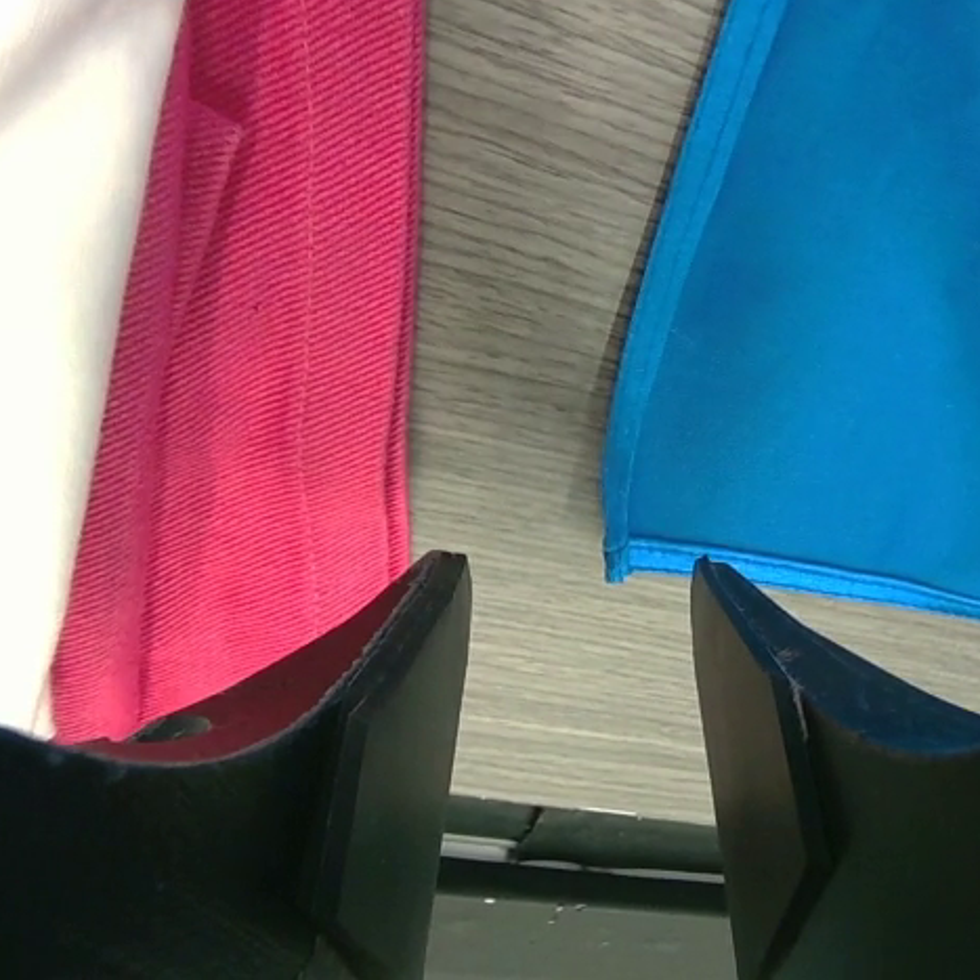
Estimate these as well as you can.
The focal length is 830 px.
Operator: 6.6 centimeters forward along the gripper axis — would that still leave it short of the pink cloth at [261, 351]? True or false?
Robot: false
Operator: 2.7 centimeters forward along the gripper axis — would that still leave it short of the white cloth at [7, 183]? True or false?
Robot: false
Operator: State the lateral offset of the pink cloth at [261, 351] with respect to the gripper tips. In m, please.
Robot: left by 0.056
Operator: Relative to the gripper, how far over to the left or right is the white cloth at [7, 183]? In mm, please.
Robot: left by 71
